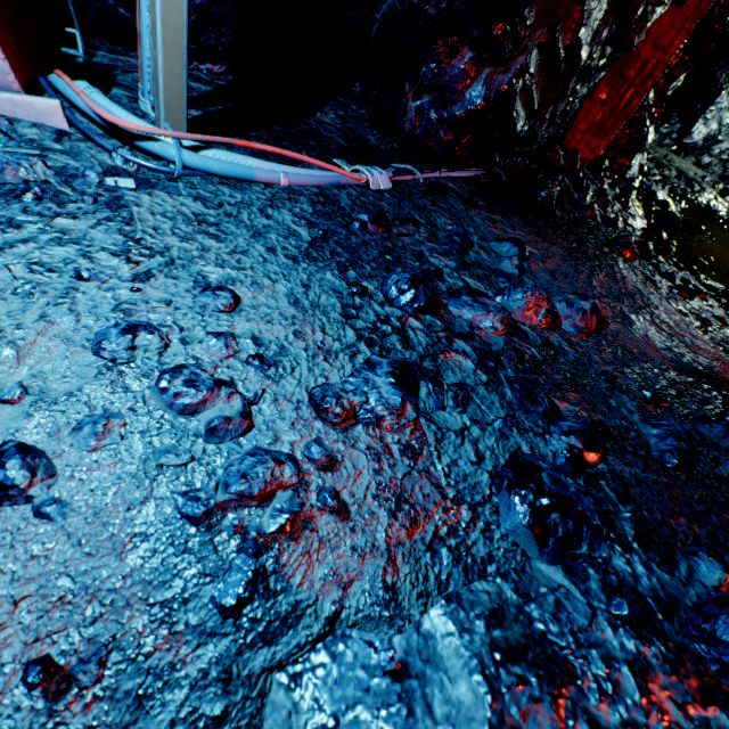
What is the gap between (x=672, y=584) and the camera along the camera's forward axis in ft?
3.35

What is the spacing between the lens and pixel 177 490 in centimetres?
83

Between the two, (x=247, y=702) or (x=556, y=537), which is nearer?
(x=247, y=702)

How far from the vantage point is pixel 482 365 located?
1.50m

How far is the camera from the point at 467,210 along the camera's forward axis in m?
2.69

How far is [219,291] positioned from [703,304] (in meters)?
3.93

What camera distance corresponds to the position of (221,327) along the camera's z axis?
3.85 ft

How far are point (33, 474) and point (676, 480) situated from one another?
1.96 m

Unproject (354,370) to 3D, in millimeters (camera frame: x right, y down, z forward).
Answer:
(-33, 21, 1234)

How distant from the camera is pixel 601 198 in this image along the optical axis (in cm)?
429

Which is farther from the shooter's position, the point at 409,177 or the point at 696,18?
the point at 696,18

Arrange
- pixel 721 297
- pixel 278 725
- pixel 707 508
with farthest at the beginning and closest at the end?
pixel 721 297 > pixel 707 508 > pixel 278 725

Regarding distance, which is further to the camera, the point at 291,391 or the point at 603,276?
the point at 603,276

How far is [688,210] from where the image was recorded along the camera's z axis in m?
7.71

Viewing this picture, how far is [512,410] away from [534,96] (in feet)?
10.9

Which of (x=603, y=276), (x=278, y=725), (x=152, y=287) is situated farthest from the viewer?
(x=603, y=276)

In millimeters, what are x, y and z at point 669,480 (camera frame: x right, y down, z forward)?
(1132, 430, 1354)

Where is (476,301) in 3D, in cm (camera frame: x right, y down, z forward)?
(53, -30, 173)

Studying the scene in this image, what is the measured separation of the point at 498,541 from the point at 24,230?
1.75m

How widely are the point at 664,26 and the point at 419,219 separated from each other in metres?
4.26

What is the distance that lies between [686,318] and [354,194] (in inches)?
103

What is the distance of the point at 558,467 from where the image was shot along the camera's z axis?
1.24 metres

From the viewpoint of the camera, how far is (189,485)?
0.85 metres
